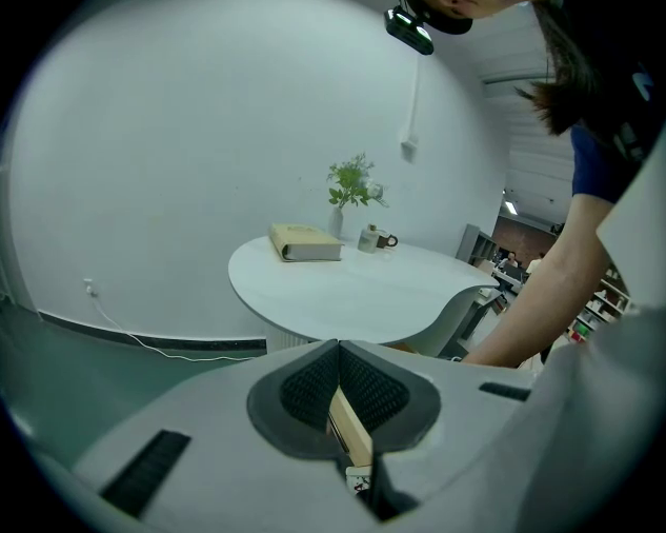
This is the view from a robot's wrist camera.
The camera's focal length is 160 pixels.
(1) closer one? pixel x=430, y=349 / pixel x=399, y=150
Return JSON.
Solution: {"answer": "pixel x=399, y=150"}
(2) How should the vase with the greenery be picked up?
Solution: Gently, keeping it upright
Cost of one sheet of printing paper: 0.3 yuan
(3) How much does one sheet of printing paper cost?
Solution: One sheet of printing paper costs 0.3 yuan.
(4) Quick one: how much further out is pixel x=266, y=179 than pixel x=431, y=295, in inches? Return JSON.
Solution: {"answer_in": 8.5}
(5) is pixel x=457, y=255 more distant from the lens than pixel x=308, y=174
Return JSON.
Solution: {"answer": true}
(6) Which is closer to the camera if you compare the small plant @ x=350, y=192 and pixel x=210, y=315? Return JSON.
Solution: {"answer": "small plant @ x=350, y=192"}
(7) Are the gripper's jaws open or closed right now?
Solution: Nearly closed, tips together
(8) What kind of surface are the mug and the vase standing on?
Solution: A white round-edged table
